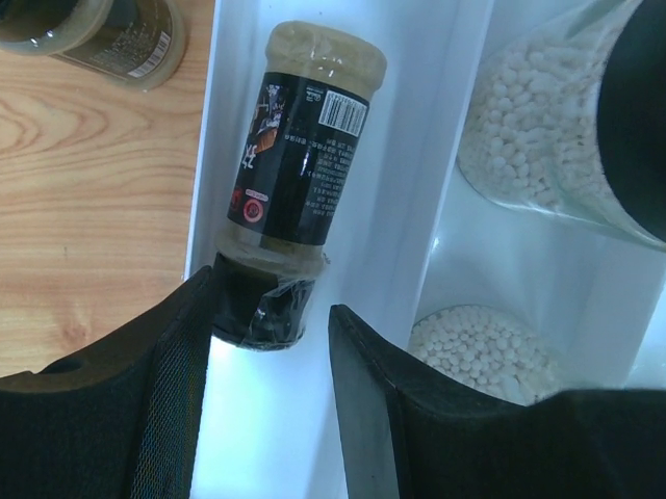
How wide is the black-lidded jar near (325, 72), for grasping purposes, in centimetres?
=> About 3.5 centimetres.
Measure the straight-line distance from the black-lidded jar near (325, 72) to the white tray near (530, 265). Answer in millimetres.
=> About 117 millimetres.
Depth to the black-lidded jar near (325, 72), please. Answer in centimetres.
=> About 13.4 centimetres.
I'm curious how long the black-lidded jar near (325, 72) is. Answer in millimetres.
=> About 104 millimetres.
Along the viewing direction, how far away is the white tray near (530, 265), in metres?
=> About 0.182 metres.
